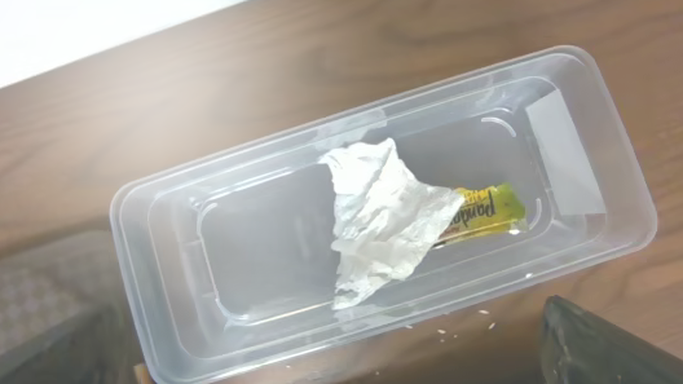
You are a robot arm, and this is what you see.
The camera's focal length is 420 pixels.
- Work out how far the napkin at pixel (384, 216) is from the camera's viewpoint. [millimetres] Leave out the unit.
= 324
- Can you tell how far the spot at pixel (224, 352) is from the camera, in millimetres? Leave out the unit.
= 346
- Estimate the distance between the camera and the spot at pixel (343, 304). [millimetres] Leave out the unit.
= 315
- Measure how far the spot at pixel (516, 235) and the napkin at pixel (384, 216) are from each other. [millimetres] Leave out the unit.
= 117
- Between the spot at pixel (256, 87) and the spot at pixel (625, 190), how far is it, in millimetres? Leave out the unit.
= 289
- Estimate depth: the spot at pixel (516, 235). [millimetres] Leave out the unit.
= 353
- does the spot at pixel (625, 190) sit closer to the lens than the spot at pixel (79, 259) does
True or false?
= True.
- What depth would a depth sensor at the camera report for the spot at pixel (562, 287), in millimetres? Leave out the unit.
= 355
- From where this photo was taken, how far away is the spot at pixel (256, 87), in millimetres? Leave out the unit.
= 373
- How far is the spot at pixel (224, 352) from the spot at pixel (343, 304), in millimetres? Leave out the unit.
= 115
